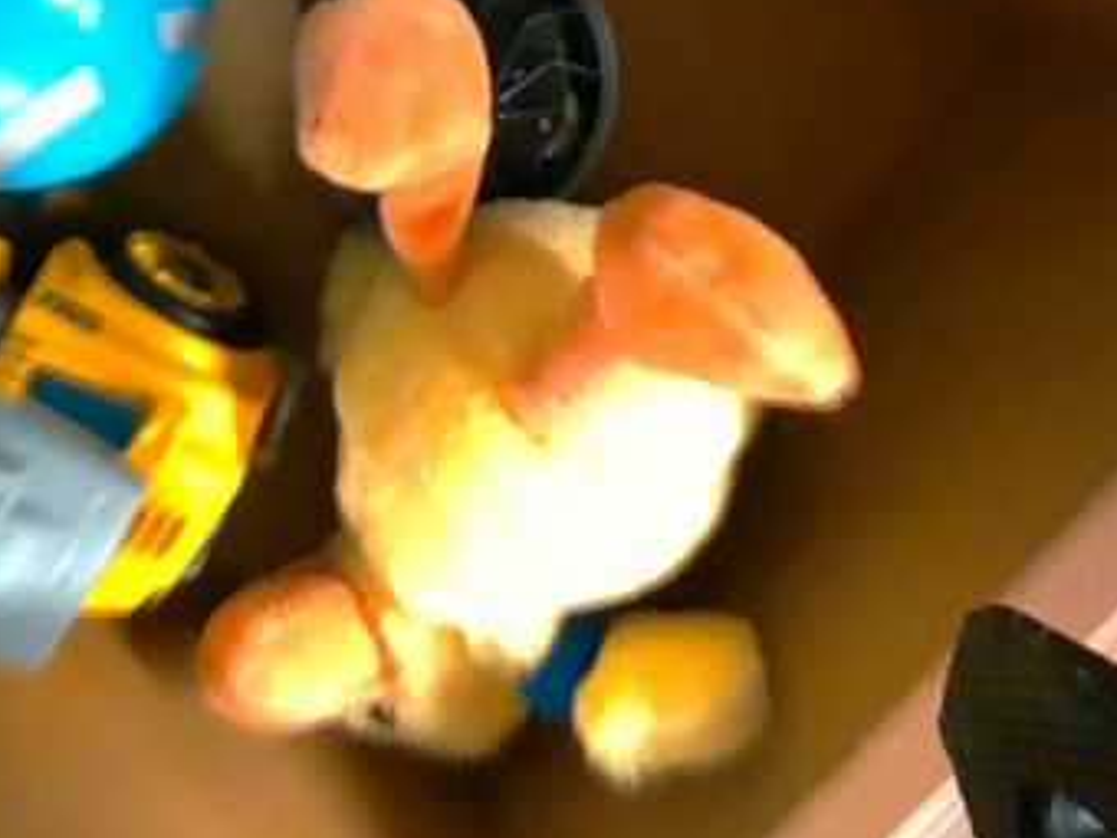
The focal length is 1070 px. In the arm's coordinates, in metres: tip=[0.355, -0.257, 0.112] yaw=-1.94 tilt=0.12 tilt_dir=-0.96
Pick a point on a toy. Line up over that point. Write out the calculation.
Toy: at (566, 340)
Going straight down, the gripper lands at: (415, 364)
Gap right in the image ~ 0.021 m
Gap up in the image ~ 0.008 m
Image right, in the arm's axes = (cos(yaw), sin(yaw)) = (cos(-1.94), sin(-1.94)) = (-0.361, -0.933)
Image up, in the arm's axes = (-sin(yaw), cos(yaw)) = (0.933, -0.361)
Move = gap right * image right + gap up * image up = 0.021 * (-0.361, -0.933) + 0.008 * (0.933, -0.361) = (0.000, -0.022) m
New position = tip + move = (0.355, -0.257) + (0.000, -0.022) = (0.355, -0.279) m
Length of the move = sqrt(0.000**2 + (-0.022)**2) = 0.022 m
Lined up before moving (within 0.02 m)? 0.022 >= 0.02, so no
